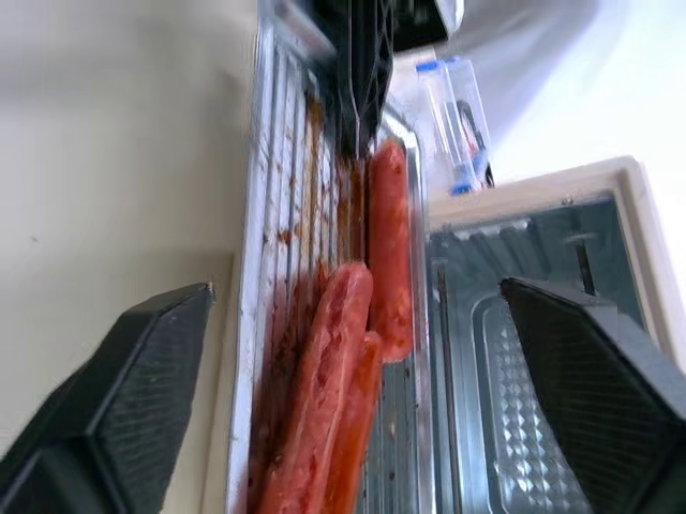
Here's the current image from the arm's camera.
The point at x=19, y=261 lies at roughly 142 millimeters from the camera.
Straight-line distance, the point at x=558, y=196 to the point at x=538, y=396: 241 millimeters.
Of the two, the point at x=157, y=70 and the point at x=538, y=396, the one nearest the camera is the point at x=538, y=396.
